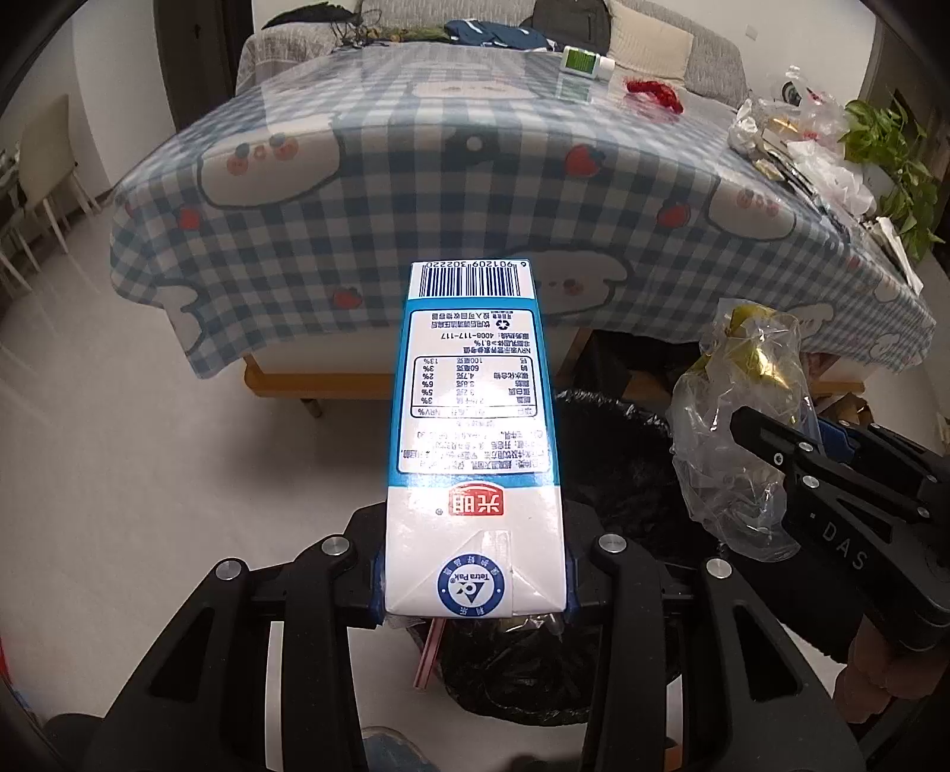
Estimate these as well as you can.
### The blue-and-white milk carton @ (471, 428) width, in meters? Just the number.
0.040

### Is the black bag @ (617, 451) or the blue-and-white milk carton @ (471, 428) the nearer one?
blue-and-white milk carton

